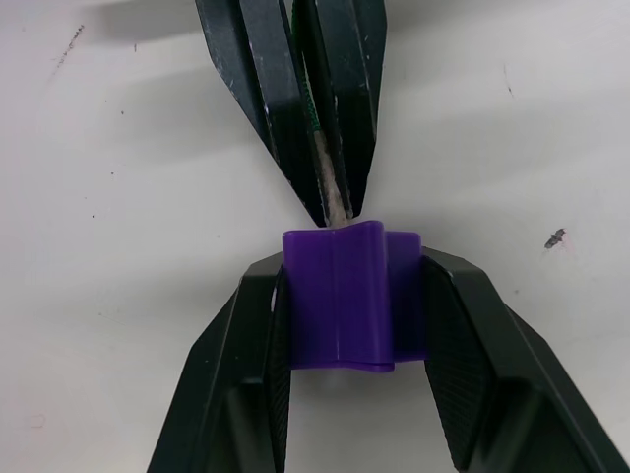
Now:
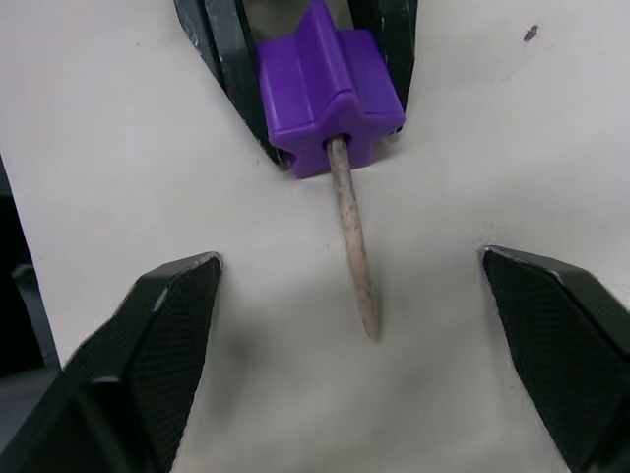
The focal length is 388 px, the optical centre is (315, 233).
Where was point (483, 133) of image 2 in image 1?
hidden
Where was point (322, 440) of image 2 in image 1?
out of view
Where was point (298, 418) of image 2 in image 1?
out of view
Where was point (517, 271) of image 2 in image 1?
on the gripper
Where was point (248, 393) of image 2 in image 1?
out of view
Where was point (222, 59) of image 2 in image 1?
moved
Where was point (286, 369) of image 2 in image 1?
out of view
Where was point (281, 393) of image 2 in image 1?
out of view
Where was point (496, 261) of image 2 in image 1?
on the gripper
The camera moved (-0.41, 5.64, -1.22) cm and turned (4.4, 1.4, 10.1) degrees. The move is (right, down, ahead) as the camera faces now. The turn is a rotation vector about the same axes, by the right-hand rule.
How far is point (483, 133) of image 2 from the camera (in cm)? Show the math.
Match in image 1: hidden, so can't triangulate
Estimated depth ≈ 11.0 cm
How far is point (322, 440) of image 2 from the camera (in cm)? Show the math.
Match in image 1: out of view, so can't triangulate
Estimated depth ≈ 9.0 cm
